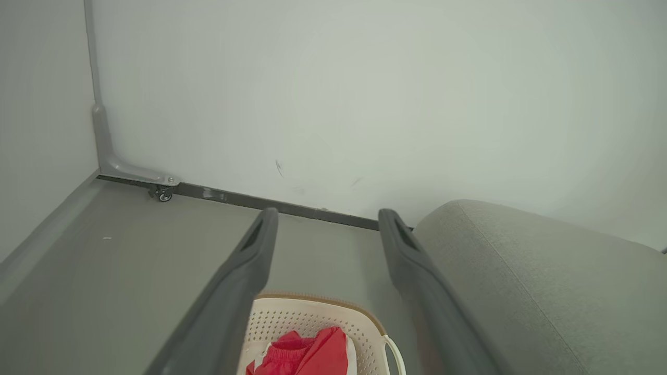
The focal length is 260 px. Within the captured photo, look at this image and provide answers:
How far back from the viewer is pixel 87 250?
0.577m

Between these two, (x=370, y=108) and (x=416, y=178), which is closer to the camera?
(x=370, y=108)

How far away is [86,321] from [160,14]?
2.243ft

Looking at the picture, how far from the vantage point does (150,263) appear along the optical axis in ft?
1.997

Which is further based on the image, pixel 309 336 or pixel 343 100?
pixel 343 100

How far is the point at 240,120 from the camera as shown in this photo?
0.724 metres

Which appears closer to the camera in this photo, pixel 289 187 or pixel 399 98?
pixel 399 98

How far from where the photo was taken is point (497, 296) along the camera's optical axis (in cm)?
47.0

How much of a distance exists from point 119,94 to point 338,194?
2.280 ft

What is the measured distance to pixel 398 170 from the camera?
0.872m

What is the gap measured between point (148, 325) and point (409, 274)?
0.638 meters

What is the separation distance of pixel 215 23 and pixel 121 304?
0.669 m

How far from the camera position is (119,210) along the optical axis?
0.693 m

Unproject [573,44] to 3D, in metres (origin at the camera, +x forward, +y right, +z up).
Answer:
(0.666, 0.677, 0.437)

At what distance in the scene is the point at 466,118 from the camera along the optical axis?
78.0 centimetres

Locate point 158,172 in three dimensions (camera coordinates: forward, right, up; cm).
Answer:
(77.1, -53.9, 8.3)

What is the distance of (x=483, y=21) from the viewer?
627mm
